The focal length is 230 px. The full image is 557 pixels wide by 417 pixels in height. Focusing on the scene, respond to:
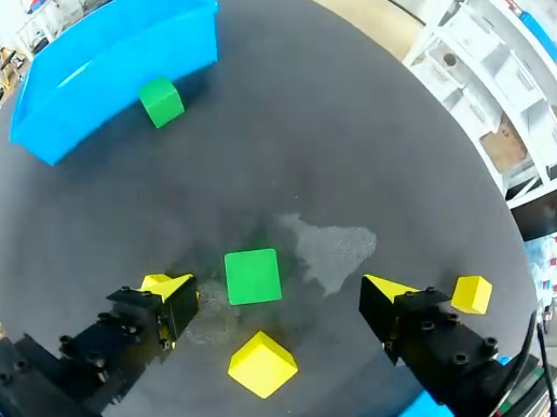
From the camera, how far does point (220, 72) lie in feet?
0.629

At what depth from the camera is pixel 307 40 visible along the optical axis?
0.219 m

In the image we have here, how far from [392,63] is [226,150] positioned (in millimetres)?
243

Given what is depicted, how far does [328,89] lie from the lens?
0.197 m

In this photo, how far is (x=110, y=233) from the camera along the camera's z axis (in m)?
0.144

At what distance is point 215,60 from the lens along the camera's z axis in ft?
0.638

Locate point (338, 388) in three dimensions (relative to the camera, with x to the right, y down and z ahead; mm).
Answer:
(43, 138, 129)

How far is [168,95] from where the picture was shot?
153 millimetres

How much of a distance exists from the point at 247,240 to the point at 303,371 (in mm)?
104

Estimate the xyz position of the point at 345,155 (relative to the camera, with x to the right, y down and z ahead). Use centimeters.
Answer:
(5.5, -4.3, 17.8)

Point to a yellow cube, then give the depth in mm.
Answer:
(263, 364), 106 mm

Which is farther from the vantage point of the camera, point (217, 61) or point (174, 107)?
point (217, 61)

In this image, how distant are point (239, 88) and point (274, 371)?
0.221 metres

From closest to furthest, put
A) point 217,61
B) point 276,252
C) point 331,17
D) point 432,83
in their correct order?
point 276,252, point 217,61, point 331,17, point 432,83

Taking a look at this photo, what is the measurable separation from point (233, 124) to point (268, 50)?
0.111 meters

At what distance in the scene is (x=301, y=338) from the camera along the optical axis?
139 millimetres

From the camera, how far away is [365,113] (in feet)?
0.633

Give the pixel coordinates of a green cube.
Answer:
(253, 277)

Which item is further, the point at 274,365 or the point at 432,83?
the point at 432,83
